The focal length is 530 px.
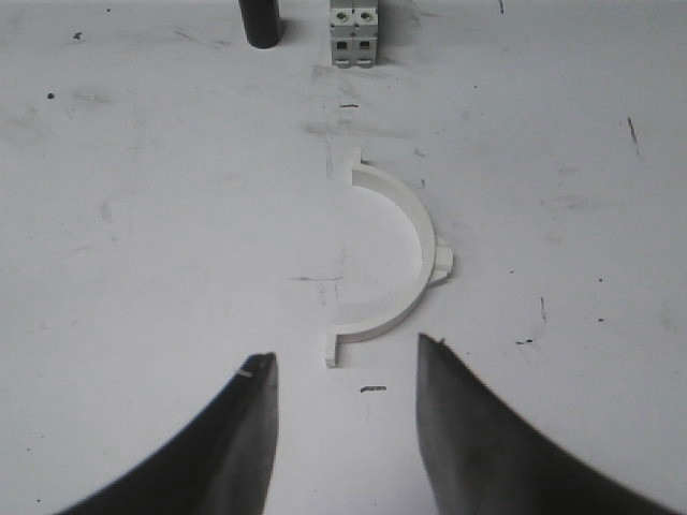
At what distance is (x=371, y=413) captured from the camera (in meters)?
0.312

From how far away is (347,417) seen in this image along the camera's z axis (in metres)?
0.311

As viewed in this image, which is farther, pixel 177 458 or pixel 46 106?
pixel 46 106

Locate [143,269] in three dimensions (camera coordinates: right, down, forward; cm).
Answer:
(-13.2, 1.7, 35.5)

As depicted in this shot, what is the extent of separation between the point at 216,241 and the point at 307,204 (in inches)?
2.70

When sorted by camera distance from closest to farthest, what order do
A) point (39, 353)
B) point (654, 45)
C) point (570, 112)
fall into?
point (39, 353), point (570, 112), point (654, 45)

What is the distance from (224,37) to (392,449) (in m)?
0.348

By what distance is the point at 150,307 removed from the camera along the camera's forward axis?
344 mm

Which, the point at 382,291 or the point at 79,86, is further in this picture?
the point at 79,86

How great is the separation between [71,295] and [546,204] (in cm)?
32.6

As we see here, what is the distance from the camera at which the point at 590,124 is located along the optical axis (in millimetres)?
398

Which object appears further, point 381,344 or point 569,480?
point 381,344

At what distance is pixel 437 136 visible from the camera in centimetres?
39.8

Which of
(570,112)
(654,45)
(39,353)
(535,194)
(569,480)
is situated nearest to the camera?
(569,480)

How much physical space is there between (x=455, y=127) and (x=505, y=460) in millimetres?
356

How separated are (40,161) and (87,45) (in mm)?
117

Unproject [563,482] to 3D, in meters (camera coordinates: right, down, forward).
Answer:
(0.027, 0.029, 0.066)

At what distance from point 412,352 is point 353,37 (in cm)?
23.8

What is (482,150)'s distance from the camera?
39.1 cm

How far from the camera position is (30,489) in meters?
0.298

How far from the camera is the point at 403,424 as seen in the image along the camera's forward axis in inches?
12.15

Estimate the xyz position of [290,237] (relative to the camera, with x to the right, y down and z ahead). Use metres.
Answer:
(-0.034, -0.005, 0.364)

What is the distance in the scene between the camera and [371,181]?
37.4 centimetres
